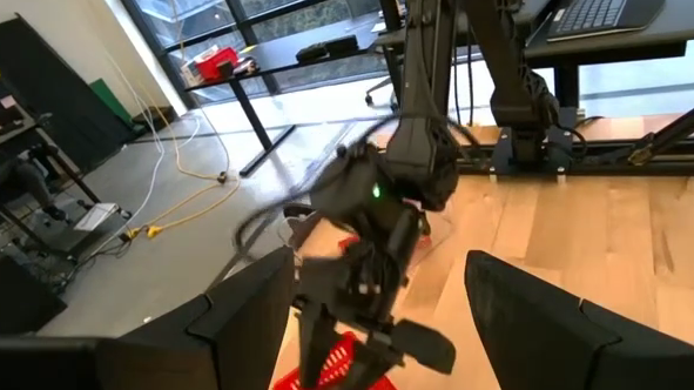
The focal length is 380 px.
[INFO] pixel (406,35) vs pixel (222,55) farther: pixel (222,55)
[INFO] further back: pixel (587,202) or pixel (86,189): pixel (86,189)
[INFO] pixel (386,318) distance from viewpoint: 0.34 m
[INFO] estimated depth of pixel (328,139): 3.18 m
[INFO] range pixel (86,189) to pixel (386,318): 3.82 m
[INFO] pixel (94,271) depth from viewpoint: 2.73 m
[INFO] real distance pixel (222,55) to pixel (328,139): 1.02 m
